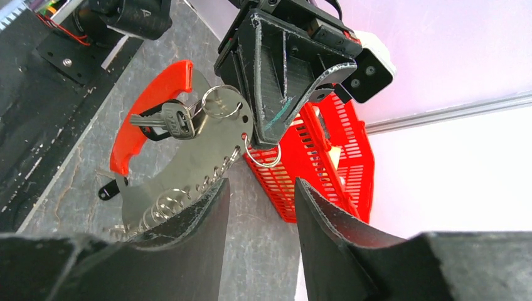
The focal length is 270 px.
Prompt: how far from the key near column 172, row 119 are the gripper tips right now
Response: The gap between the jaw tips and the key near column 172, row 119 is about 6.7 cm.

